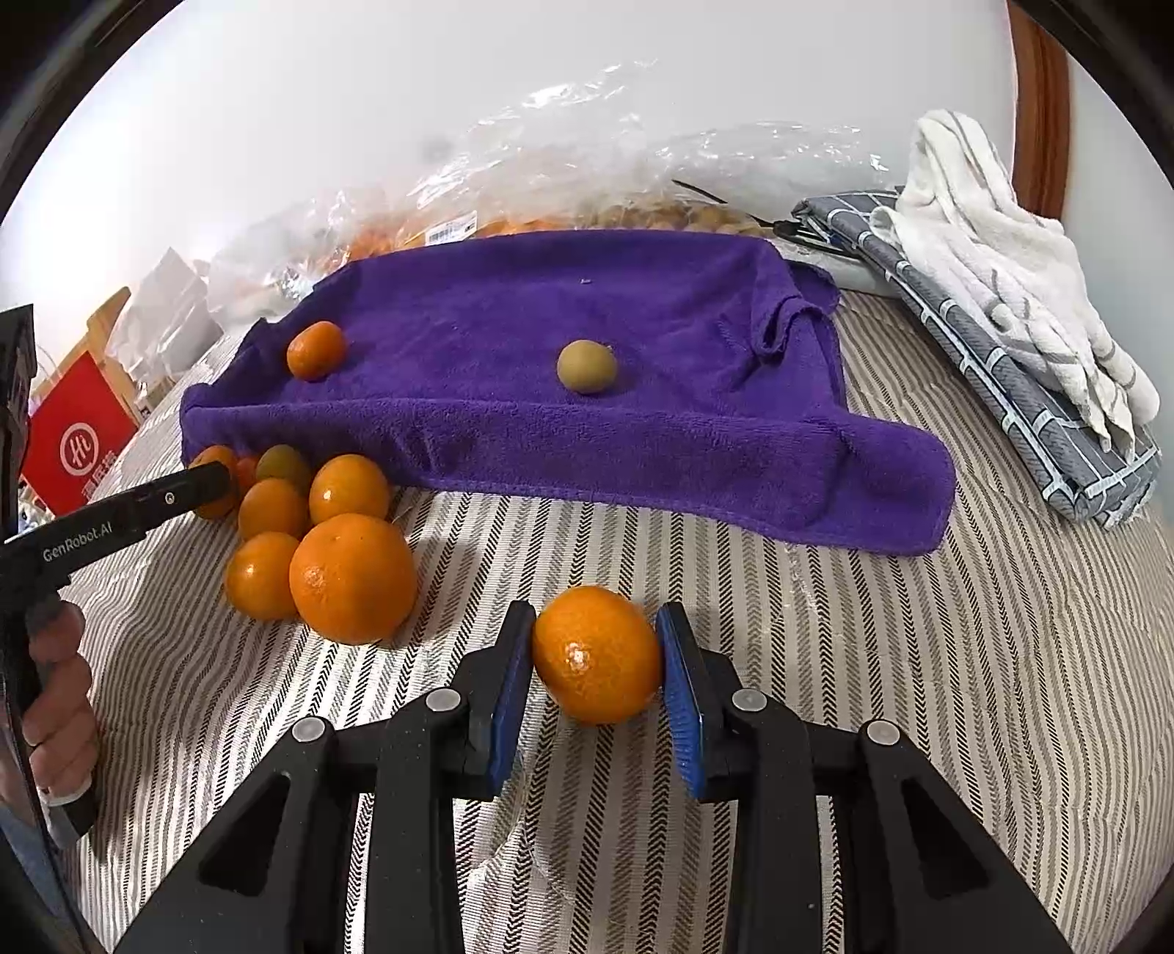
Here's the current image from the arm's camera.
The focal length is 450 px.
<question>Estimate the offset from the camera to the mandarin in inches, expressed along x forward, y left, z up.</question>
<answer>(3.7, 0.0, -1.3)</answer>
